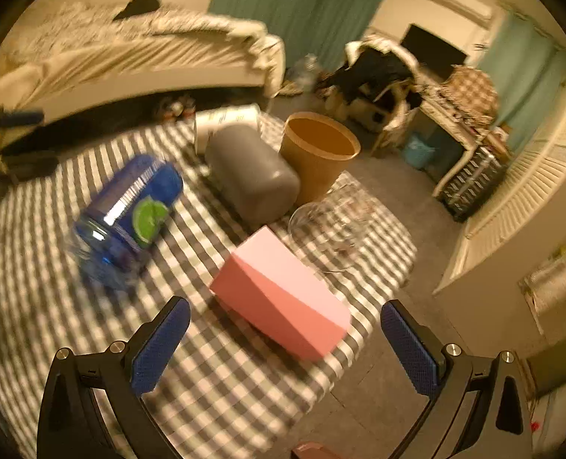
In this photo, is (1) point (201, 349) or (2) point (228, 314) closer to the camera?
(1) point (201, 349)

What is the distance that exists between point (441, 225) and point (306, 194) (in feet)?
5.76

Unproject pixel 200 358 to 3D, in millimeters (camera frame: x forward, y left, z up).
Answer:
(149, 64, -99)

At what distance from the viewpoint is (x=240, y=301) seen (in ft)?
0.51

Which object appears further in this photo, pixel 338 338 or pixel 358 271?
pixel 358 271

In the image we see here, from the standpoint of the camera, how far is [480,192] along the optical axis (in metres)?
1.42

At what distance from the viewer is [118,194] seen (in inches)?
5.45

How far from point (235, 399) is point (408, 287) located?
1099 mm

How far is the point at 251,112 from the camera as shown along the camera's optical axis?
27.3 cm

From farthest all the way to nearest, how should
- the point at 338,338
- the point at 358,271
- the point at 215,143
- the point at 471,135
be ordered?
1. the point at 471,135
2. the point at 358,271
3. the point at 215,143
4. the point at 338,338

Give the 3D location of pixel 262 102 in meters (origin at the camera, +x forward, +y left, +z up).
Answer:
(1.530, 0.153, 0.950)

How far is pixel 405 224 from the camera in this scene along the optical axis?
1.32 meters

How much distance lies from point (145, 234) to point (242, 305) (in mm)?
92

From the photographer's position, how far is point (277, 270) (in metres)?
0.15

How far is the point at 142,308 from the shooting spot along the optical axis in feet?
0.51

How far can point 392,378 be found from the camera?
2.244 feet

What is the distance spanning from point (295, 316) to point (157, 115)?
1478 mm

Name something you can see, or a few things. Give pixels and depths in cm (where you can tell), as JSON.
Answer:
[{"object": "clear glass", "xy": [331, 230]}, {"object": "brown paper cup", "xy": [318, 151]}, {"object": "grey cup", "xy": [251, 175], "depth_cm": 20.5}, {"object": "blue plastic bottle", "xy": [126, 214], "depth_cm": 13.7}, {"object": "white leaf-print paper cup", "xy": [227, 119], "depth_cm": 26.1}]
